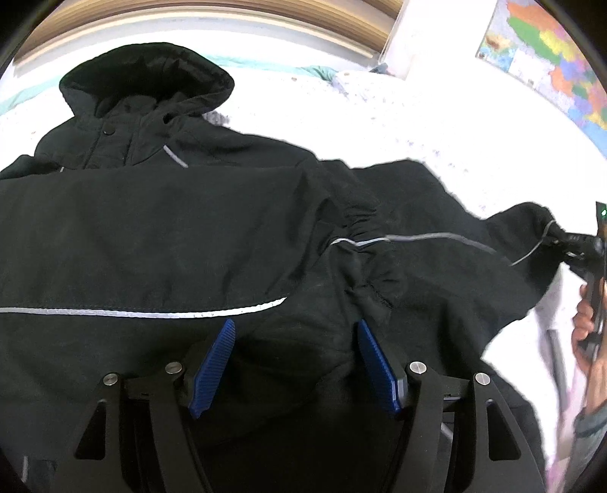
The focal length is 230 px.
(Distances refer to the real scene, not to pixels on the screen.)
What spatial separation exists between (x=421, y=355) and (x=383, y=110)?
64.6 centimetres

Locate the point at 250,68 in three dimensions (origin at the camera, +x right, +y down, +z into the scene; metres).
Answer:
(-0.144, -0.563, 0.527)

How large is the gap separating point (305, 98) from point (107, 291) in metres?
0.569

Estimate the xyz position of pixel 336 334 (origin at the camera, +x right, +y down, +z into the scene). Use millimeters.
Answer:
(20, 42, 119)

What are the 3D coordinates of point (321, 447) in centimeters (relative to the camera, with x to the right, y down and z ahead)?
(1.1, 9.1, 8.3)

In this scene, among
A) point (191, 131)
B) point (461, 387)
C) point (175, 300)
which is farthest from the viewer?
point (191, 131)

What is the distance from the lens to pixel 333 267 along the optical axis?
149 millimetres

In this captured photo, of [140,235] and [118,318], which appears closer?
[118,318]

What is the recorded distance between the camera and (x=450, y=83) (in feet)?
1.955

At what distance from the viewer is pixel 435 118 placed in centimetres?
47.2

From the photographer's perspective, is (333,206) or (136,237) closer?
(136,237)

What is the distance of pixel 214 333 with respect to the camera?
9.3cm

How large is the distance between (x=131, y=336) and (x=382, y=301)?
0.483 ft

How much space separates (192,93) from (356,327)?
37.2cm

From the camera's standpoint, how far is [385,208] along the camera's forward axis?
0.632ft

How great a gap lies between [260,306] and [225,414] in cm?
6.3

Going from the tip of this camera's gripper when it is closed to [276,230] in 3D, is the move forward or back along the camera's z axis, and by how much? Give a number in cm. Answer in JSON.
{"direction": "forward", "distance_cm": 3.1}

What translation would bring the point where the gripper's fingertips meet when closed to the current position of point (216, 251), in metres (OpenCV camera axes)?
(-0.051, -0.037, 0.010)

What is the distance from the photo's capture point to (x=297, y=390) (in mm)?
102

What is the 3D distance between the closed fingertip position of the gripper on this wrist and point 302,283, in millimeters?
21

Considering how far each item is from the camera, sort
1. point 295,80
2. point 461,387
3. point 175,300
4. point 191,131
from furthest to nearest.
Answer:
point 295,80, point 191,131, point 175,300, point 461,387

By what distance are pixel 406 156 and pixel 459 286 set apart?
0.387 metres

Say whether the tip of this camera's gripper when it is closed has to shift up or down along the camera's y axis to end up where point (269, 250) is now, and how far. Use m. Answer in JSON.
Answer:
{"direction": "up", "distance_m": 0.038}

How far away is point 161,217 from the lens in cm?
14.6

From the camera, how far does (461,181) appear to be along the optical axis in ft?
1.273

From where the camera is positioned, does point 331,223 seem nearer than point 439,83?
Yes

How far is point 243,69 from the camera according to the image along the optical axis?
50.6cm
